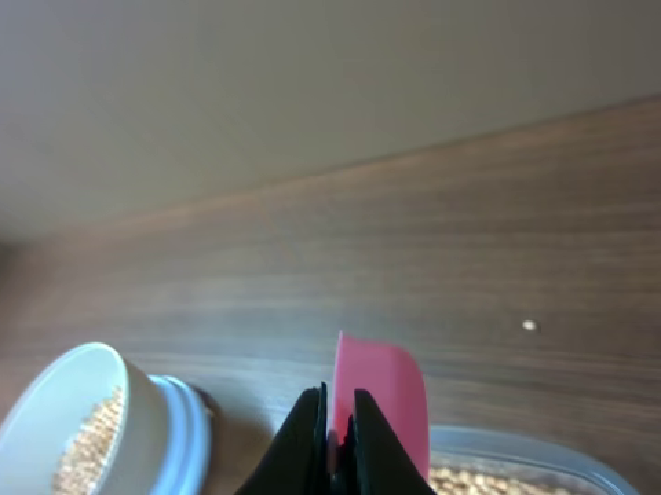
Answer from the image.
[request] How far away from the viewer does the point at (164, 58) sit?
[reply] 437 mm.
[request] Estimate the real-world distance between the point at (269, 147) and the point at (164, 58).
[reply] 141 mm.
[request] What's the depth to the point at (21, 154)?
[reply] 654 mm.
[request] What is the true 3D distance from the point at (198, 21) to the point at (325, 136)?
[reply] 163 mm.
